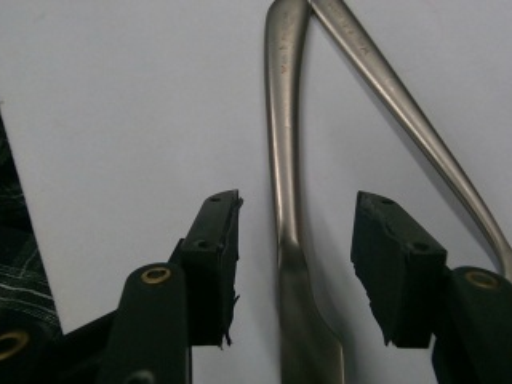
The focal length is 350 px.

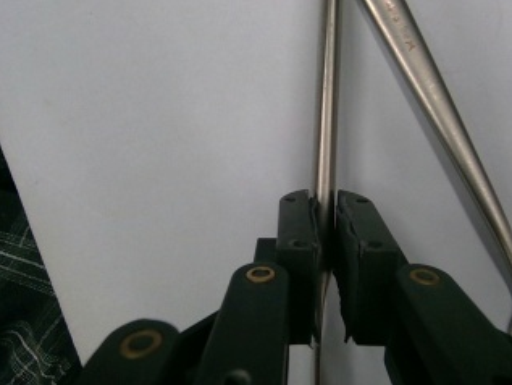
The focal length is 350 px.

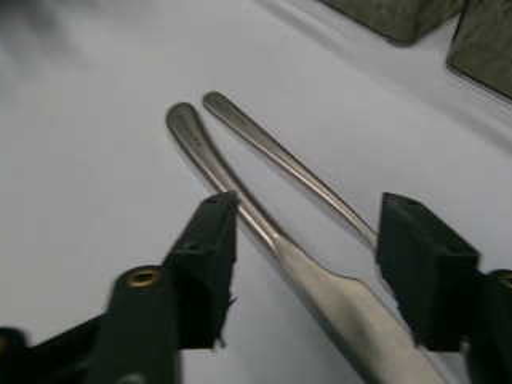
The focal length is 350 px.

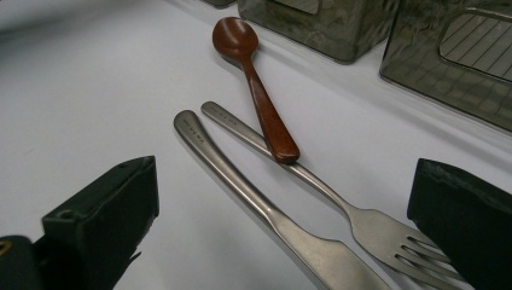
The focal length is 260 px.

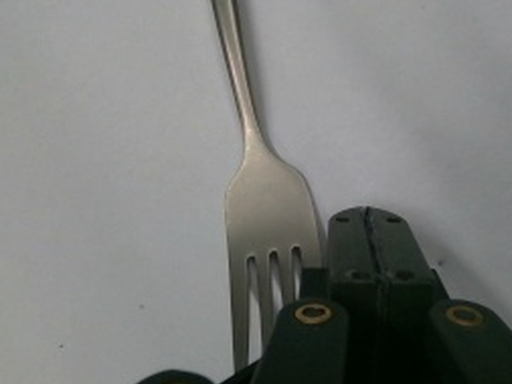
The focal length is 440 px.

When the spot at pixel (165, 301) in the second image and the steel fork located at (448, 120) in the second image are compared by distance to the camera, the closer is the steel fork located at (448, 120) in the second image.
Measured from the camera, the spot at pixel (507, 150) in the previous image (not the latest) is 0.150 m away.
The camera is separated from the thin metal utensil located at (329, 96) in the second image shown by 0.101 m.
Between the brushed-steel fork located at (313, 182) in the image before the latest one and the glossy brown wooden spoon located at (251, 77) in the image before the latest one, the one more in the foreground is the brushed-steel fork.
